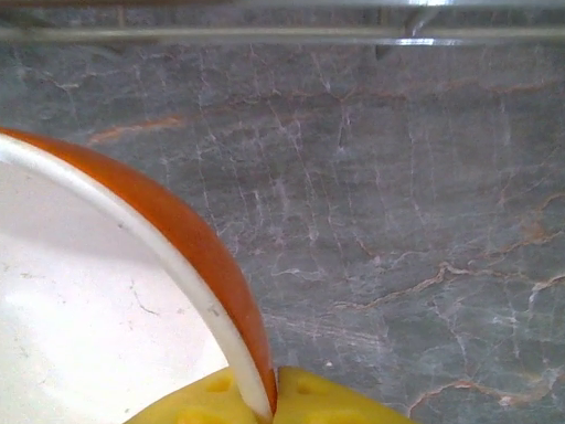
how far is the spot at (267, 208) from the spot at (490, 412) in real life
Answer:
~16.5 centimeters
Could you work out the distance between the spot at (301, 276) and the spot at (299, 286)?
Answer:
0.6 centimeters or so.
Tell me how far into the scene the spot at (281, 2) sits, measured from the camera.
Answer:
It's roughly 20.7 centimeters from the lens.
